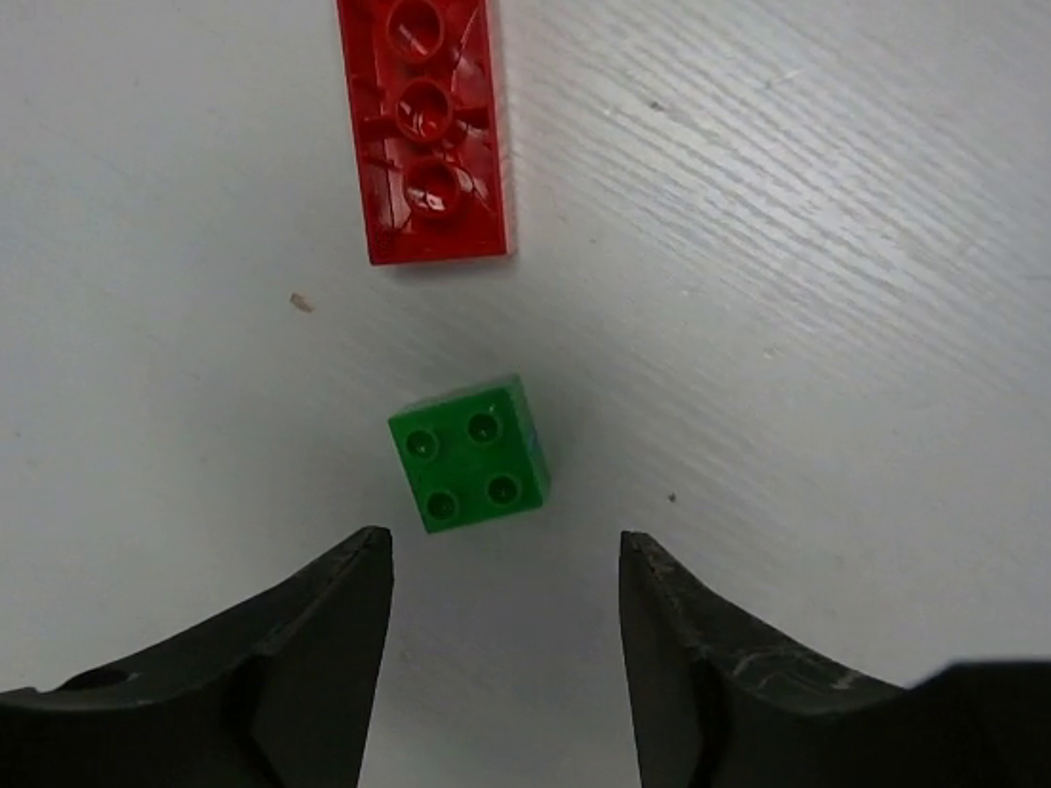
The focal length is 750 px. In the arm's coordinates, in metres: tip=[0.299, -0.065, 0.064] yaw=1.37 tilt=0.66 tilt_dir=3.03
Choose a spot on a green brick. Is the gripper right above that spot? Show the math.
Green brick: at (471, 453)
Spot straight below the gripper: (516, 504)
Offset right in the picture ≈ -0.011 m
Offset up in the picture ≈ 0.012 m
Picture right, in the arm's axes = (cos(yaw), sin(yaw)) = (cos(1.37), sin(1.37)) = (0.199, 0.980)
Picture up, in the arm's axes = (-sin(yaw), cos(yaw)) = (-0.980, 0.199)
Move = offset right × picture right + offset up × picture up = -0.011 × (0.199, 0.980) + 0.012 × (-0.980, 0.199) = (-0.014, -0.008) m
Goal = tip + move = (0.299, -0.065) + (-0.014, -0.008) = (0.285, -0.073) m
Distance to move = √((-0.014)² + (-0.008)²) = 0.016 m
Lined up (within 0.02 m)? 0.016 < 0.02, so yes
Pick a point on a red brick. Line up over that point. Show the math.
Red brick: at (425, 130)
Spot straight below the gripper: (516, 504)
Offset right in the picture ≈ -0.021 m
Offset up in the picture ≈ 0.085 m
Picture right, in the arm's axes = (cos(yaw), sin(yaw)) = (cos(1.37), sin(1.37)) = (0.199, 0.980)
Picture up, in the arm's axes = (-sin(yaw), cos(yaw)) = (-0.980, 0.199)
Move = offset right × picture right + offset up × picture up = -0.021 × (0.199, 0.980) + 0.085 × (-0.980, 0.199) = (-0.087, -0.004) m
Goal = tip + move = (0.299, -0.065) + (-0.087, -0.004) = (0.212, -0.069) m
Distance to move = √((-0.087)² + (-0.004)²) = 0.087 m
Lined up to begin with (within 0.02 m)? 0.087 ≥ 0.02, so no
